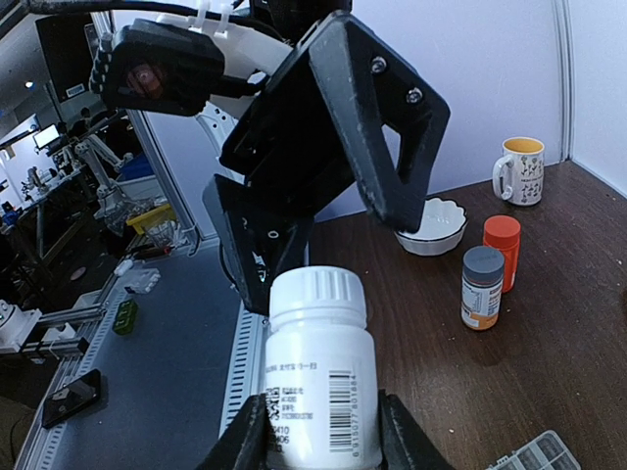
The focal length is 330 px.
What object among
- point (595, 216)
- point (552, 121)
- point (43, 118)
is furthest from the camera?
point (43, 118)

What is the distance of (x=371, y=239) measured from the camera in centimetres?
64.4

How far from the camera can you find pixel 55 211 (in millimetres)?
3177

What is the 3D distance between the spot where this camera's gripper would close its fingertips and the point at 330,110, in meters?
0.10

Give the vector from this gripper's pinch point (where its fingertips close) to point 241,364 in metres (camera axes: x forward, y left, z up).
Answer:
(0.370, 0.117, -0.143)

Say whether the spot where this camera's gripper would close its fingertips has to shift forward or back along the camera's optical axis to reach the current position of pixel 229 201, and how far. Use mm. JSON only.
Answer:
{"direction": "forward", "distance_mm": 68}

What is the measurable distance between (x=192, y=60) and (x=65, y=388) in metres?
0.67

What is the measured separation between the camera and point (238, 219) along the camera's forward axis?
0.514 feet

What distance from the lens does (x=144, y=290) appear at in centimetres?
69.0

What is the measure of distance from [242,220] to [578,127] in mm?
896

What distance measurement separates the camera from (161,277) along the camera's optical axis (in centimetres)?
72.6

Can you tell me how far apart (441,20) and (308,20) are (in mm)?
575

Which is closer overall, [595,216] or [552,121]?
[595,216]

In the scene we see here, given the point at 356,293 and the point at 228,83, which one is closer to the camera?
the point at 356,293

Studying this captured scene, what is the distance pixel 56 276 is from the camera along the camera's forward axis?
2.80m

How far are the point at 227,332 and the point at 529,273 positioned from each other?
1.645 feet

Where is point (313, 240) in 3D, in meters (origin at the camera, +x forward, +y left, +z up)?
(0.695, 0.011, -0.016)

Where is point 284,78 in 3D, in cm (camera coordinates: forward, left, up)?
(13.3, 1.5, 6.7)

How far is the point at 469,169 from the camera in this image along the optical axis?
75.4 cm

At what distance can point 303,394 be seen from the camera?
7.4cm

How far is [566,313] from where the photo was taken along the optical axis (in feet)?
1.20

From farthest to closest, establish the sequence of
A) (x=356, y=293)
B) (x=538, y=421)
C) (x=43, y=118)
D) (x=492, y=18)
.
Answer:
(x=43, y=118) → (x=492, y=18) → (x=538, y=421) → (x=356, y=293)

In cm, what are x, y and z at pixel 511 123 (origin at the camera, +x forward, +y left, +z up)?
(69.4, -47.7, 26.8)

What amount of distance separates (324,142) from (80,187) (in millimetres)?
4510

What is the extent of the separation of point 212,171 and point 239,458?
0.74 metres

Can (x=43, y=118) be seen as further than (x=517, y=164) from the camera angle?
Yes

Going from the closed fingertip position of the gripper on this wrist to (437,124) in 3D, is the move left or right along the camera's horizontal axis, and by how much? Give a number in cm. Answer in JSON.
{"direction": "right", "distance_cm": 4.9}
